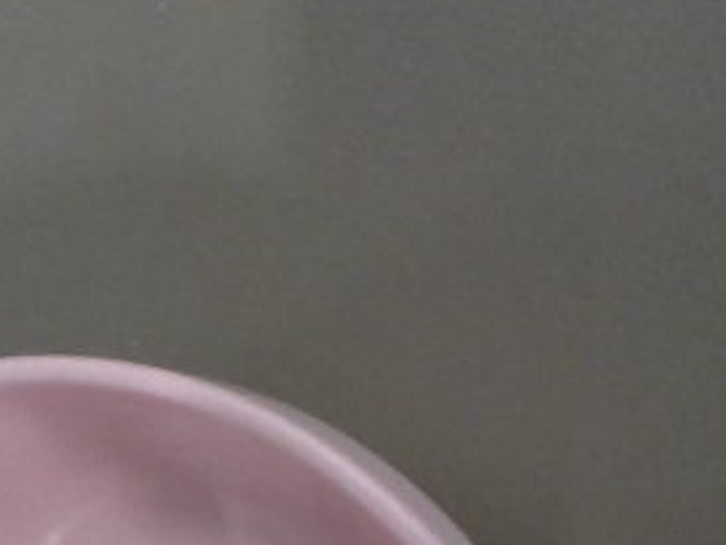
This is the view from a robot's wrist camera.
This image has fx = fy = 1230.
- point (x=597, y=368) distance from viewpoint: 18.9 cm
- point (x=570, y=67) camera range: 18.8 cm
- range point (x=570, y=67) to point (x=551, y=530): 7.2 cm
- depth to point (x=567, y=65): 18.8 cm
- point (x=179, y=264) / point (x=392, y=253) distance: 3.7 cm
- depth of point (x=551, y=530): 19.2 cm
